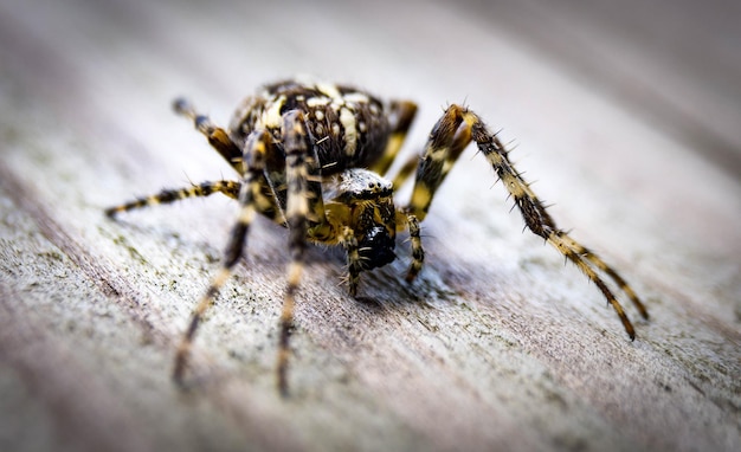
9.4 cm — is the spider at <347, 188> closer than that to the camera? Yes
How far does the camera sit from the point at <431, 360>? 3.1 cm
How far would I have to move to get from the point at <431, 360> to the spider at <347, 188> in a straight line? 1.2 cm
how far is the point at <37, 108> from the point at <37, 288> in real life 2.2 cm
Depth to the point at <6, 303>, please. 3.1 cm
